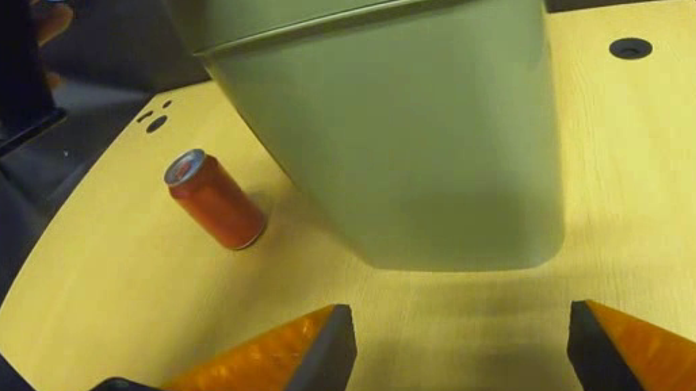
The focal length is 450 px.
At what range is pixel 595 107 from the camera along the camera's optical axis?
1.261ft

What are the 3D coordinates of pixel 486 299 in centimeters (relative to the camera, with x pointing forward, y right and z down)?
(31.1, 10.0, 9.2)

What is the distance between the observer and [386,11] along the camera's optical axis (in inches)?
6.28

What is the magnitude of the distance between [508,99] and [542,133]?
0.040m

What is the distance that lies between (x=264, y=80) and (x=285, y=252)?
0.264 metres

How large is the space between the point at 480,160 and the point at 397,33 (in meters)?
0.091

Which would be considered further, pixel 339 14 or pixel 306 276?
pixel 306 276

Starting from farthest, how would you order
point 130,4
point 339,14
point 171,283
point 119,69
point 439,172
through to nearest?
point 119,69 > point 130,4 > point 171,283 > point 439,172 > point 339,14

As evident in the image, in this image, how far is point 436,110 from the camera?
19.8 cm

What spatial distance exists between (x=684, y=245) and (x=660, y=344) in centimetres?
22.2

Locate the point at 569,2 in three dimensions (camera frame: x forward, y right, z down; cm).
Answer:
(49.5, 29.9, -30.3)

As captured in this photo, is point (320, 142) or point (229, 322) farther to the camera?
point (229, 322)

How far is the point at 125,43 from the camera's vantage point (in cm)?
76.8

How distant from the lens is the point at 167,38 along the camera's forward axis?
74.3cm

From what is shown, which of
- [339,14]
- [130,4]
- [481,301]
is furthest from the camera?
[130,4]

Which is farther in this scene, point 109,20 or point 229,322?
point 109,20

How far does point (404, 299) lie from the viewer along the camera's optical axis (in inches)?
13.53

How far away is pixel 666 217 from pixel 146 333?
0.535 meters

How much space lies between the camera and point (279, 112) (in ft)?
0.773

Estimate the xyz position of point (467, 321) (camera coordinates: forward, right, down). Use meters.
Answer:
(0.306, 0.083, 0.108)

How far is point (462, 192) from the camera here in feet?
0.811

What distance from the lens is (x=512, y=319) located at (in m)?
0.290

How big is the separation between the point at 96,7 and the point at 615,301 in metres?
0.912
